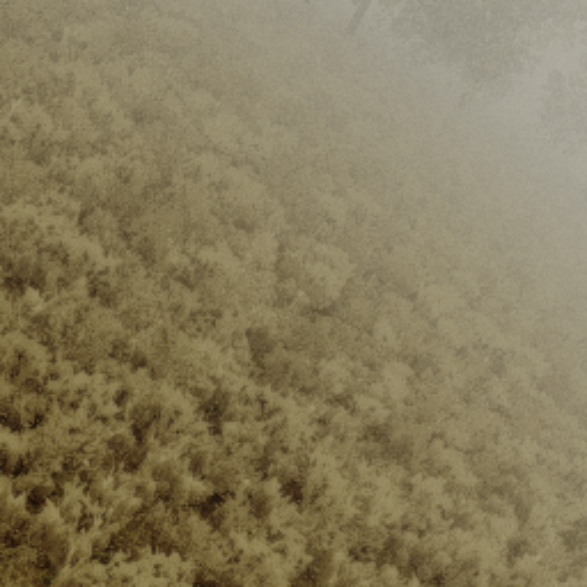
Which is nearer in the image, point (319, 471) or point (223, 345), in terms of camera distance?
point (319, 471)

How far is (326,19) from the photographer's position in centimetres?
3051

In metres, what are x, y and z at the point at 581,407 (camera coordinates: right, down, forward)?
(4.56, 1.86, 11.80)

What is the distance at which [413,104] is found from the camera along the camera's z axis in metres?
27.9

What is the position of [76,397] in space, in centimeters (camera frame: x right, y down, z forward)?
(-160, 79, 529)

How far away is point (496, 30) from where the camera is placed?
25632 millimetres

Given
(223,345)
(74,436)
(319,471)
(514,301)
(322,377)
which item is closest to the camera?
(74,436)

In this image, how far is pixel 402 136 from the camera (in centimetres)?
2089

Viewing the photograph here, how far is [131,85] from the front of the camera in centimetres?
1166

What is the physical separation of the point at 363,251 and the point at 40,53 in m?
5.34

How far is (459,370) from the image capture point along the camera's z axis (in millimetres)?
9938

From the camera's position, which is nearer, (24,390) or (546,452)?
(24,390)

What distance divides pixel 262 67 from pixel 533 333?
342 inches

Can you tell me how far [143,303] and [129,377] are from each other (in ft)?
3.71

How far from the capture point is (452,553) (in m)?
6.73

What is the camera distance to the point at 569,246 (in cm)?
2301

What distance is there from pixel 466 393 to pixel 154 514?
5.73 meters

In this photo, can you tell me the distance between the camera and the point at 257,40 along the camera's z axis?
19.6m

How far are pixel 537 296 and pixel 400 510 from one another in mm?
9697

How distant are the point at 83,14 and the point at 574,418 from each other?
1071 cm

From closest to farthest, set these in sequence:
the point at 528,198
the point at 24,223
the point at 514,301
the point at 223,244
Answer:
the point at 24,223
the point at 223,244
the point at 514,301
the point at 528,198

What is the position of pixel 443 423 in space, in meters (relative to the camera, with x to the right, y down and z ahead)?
(1.72, 1.53, 8.45)

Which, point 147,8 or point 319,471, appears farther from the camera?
point 147,8
